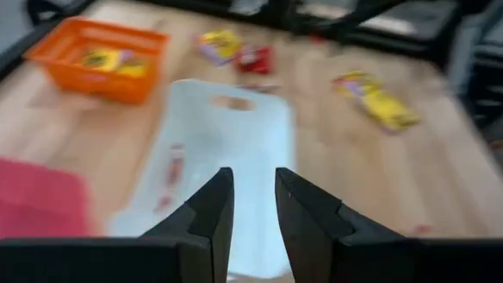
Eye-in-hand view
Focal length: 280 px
The fingertips will meet the orange bin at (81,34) after a gripper-frame move of 0.24 meters to the left, 0.05 meters up and 0.36 meters forward.
